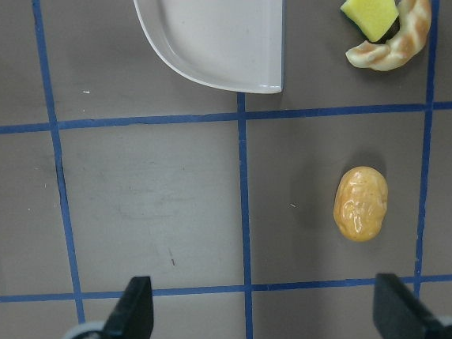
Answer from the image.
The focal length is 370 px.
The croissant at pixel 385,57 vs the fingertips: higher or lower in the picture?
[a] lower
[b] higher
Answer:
[b]
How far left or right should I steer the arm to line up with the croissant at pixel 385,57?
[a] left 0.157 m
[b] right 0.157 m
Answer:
[b]
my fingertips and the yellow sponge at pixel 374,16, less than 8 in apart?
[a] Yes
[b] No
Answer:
[b]
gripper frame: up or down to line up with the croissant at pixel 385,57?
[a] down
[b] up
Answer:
[b]
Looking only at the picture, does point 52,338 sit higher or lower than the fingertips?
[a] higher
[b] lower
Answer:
[b]
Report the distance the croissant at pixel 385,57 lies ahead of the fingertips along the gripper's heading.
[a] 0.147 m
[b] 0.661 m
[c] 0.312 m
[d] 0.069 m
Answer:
[c]
